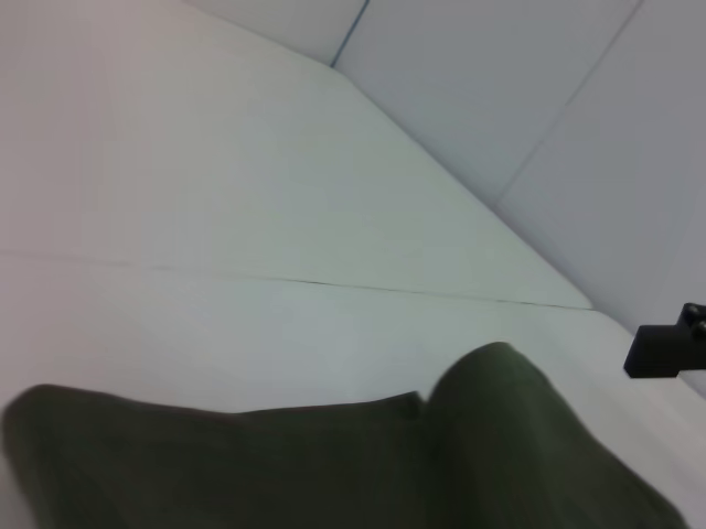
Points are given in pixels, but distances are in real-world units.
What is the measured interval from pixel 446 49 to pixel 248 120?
15.54 inches

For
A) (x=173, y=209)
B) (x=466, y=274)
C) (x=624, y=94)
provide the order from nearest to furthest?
(x=173, y=209)
(x=466, y=274)
(x=624, y=94)

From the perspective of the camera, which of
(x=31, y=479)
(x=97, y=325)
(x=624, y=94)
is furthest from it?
(x=624, y=94)

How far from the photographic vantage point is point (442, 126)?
35.70 inches

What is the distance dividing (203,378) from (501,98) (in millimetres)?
664

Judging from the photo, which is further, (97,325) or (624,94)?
(624,94)

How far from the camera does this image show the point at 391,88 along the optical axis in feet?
3.175

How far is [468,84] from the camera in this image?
882mm

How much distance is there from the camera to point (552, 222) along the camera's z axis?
0.798 m

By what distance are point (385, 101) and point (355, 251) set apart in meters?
0.523

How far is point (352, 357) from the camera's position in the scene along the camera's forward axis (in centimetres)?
37.8

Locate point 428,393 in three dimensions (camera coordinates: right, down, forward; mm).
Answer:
(48, 73, 388)

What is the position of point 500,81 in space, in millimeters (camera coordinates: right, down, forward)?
(194, -236, 851)

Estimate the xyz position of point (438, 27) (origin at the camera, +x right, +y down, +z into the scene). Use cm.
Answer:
(12.5, -32.7, 91.5)

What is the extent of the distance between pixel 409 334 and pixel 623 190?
41.9cm

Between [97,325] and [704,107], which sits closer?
[97,325]

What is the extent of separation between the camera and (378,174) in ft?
2.337

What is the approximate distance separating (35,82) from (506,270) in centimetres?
45.2

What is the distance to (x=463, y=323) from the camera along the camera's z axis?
50.8cm

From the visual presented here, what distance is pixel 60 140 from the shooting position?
40.2 cm

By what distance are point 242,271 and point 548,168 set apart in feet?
1.724

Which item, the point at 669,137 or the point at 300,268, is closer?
the point at 300,268

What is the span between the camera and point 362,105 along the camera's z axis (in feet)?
3.079
